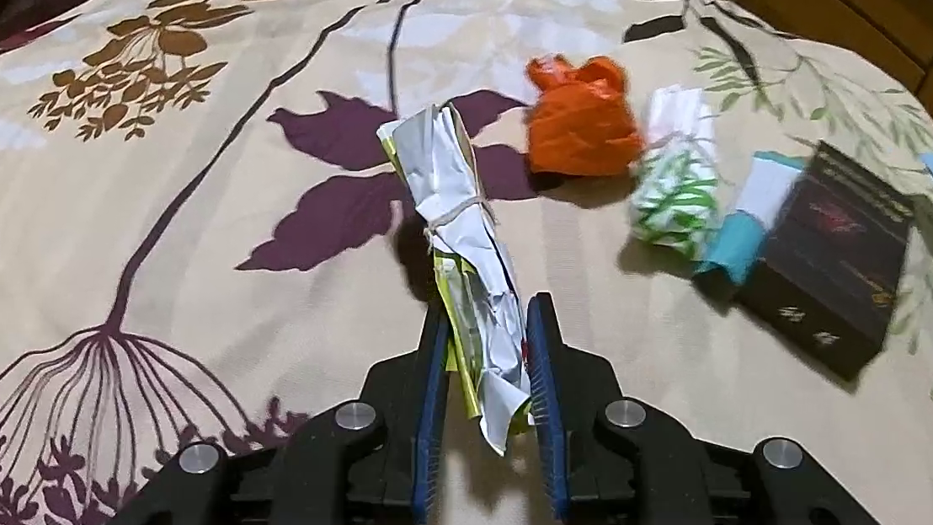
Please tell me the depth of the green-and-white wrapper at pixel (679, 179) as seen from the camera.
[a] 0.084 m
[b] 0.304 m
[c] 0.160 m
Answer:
c
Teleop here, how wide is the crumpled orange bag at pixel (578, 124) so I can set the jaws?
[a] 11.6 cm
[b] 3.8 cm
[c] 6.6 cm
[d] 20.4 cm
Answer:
b
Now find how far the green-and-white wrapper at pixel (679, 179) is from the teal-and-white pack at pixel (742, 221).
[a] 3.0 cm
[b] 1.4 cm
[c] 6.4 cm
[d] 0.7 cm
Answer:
a
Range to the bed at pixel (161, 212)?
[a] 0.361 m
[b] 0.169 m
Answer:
b
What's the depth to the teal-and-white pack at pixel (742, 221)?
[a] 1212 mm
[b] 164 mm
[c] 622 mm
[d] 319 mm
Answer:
b
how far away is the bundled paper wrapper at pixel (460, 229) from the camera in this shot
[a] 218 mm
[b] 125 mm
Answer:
b
